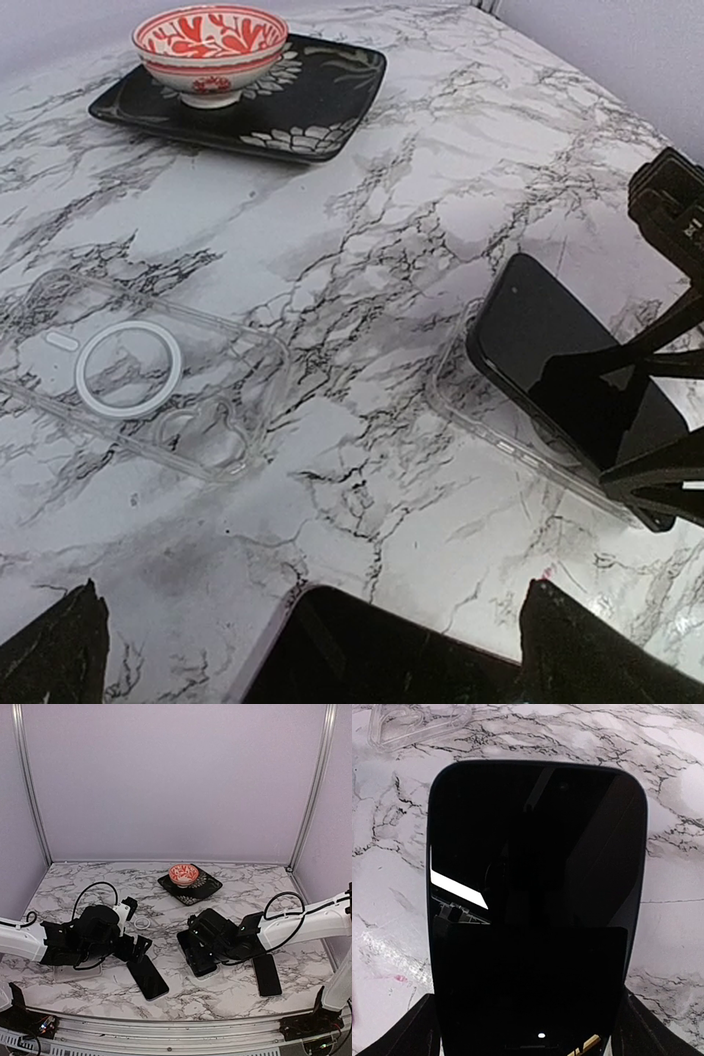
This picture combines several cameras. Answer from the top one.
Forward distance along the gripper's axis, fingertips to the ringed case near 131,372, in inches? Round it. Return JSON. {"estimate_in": 6}
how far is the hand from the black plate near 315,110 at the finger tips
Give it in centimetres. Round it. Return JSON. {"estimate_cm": 35}
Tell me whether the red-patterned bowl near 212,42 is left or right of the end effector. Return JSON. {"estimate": "left"}
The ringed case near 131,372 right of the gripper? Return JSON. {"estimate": false}
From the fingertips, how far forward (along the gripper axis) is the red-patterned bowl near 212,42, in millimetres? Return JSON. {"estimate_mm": 362}
